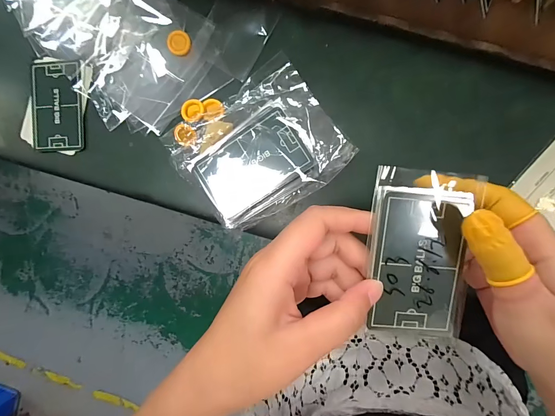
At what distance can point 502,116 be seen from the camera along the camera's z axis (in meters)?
0.240

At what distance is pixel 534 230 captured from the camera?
170mm

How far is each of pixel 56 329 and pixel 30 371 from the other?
8.90 inches

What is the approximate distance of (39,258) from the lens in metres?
1.159

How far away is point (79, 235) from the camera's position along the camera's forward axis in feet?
3.659

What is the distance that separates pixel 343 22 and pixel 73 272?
1289 millimetres

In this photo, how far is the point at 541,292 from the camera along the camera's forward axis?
0.516ft

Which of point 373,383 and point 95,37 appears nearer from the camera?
point 95,37

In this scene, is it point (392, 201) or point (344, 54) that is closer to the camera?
point (392, 201)

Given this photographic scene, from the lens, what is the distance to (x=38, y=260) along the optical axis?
1.159 metres

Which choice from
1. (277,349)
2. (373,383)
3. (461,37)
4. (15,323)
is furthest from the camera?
(15,323)

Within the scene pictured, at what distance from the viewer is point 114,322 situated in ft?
3.730

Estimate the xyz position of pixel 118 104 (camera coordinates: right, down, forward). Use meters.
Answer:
(-0.146, -0.095, 0.281)

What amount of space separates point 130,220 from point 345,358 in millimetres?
1033

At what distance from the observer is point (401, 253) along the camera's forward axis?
7.09 inches

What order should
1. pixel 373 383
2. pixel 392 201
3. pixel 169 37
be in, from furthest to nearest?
pixel 373 383
pixel 169 37
pixel 392 201

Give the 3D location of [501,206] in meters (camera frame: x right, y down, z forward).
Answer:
(0.131, -0.001, 0.178)

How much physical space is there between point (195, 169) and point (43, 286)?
4.254ft

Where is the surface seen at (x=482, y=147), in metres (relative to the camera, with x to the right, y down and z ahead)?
(0.163, -0.048, 0.242)

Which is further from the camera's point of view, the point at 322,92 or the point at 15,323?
the point at 15,323

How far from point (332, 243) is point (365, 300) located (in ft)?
0.124

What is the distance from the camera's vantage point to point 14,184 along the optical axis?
116.9 cm

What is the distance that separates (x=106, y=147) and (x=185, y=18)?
0.138 meters
